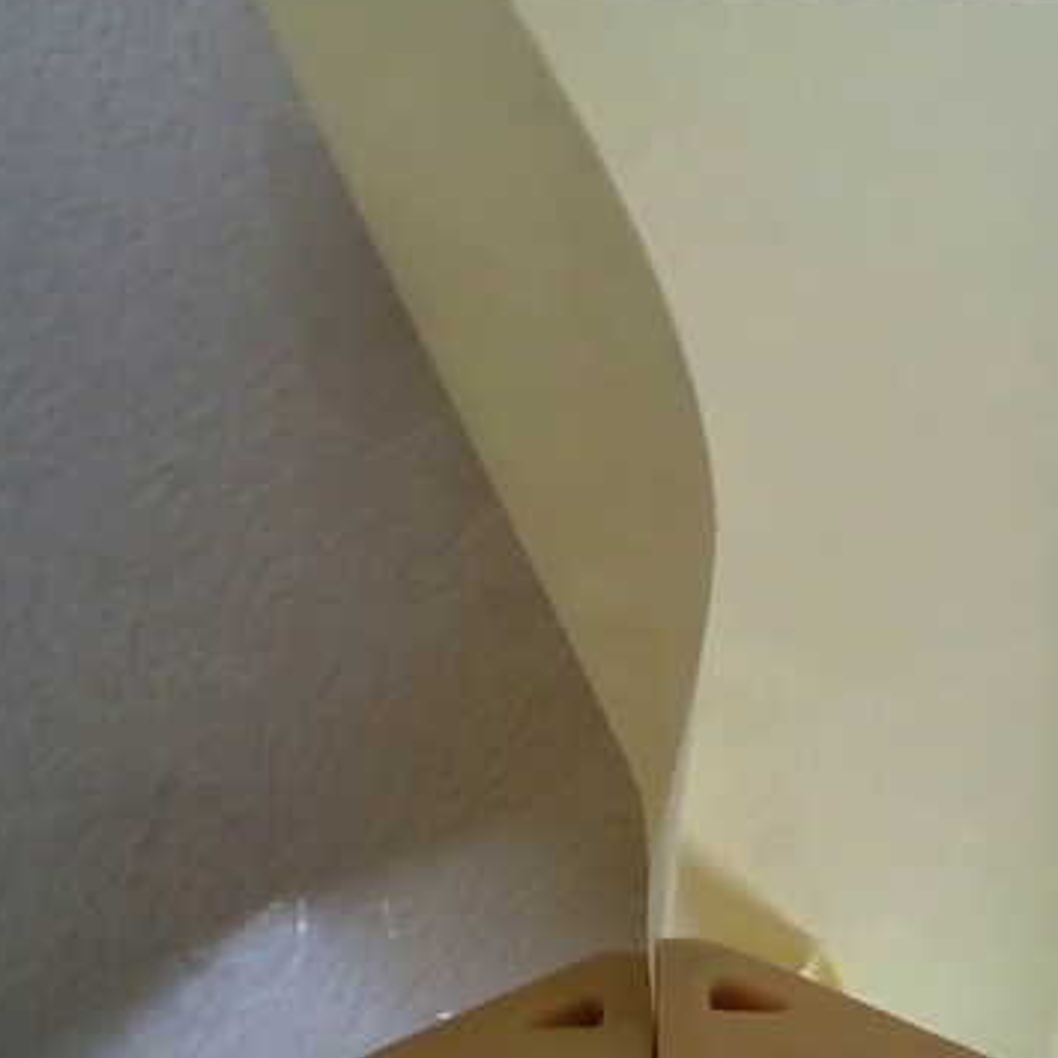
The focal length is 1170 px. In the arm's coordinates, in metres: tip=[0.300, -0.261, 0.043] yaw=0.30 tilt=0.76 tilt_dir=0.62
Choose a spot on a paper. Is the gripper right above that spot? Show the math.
Paper: at (826, 309)
Where the gripper would land: (469, 880)
Offset right in the picture ≈ 0.042 m
Offset up in the picture ≈ 0.053 m
Picture right, in the arm's axes = (cos(yaw), sin(yaw)) = (cos(0.30), sin(0.30)) = (0.955, 0.296)
Picture up, in the arm's axes = (-sin(yaw), cos(yaw)) = (-0.296, 0.955)
Move = offset right · picture right + offset up · picture up = 0.042 · (0.955, 0.296) + 0.053 · (-0.296, 0.955) = (0.024, 0.063) m
Goal = tip + move = (0.300, -0.261) + (0.024, 0.063) = (0.324, -0.198) m
Length of the move = √(0.024² + 0.063²) = 0.067 m
Lined up (within 0.02 m)? 0.067 ≥ 0.02, so no
